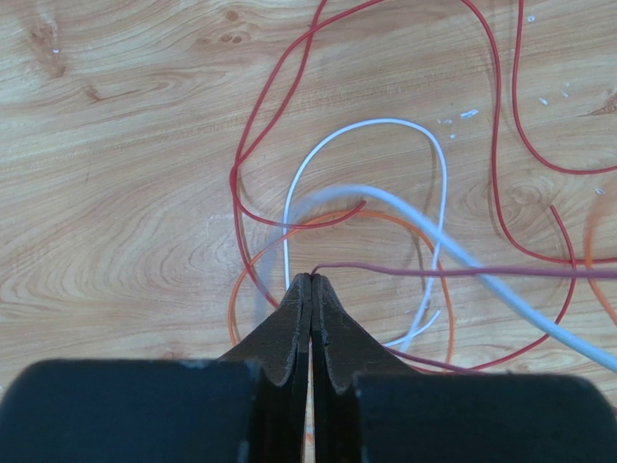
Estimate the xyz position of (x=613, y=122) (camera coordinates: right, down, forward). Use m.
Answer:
(0.154, -0.055, 0.207)

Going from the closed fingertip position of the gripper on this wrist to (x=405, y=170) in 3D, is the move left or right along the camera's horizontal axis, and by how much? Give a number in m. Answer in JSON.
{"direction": "right", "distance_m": 0.048}

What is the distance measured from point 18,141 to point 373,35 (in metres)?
0.18

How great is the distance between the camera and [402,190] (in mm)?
211

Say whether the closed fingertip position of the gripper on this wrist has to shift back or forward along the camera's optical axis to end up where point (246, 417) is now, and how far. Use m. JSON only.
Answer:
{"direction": "back", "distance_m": 0.118}

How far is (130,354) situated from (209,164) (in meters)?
0.11

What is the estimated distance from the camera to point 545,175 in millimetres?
210

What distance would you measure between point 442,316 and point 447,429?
0.20 meters

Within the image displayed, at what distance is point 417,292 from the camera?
0.22 metres

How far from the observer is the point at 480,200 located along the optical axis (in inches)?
8.33

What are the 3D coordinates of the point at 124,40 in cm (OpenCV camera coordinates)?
(-9.0, -9.3, 20.4)

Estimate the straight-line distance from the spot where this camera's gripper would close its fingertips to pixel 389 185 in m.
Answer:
0.09

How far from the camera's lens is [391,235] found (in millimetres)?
213

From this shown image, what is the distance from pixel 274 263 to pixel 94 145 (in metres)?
0.11

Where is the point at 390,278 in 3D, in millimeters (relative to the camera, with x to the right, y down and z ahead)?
(42, 25, 216)

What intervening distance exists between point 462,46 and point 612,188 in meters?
0.11

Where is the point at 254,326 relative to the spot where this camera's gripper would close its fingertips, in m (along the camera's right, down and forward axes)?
(-0.029, 0.029, 0.070)

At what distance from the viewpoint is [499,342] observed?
0.720 feet

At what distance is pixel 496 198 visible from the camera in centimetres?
21.1

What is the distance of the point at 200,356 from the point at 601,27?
0.26 meters

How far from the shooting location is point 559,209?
0.695 ft

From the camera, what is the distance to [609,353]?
0.22 metres
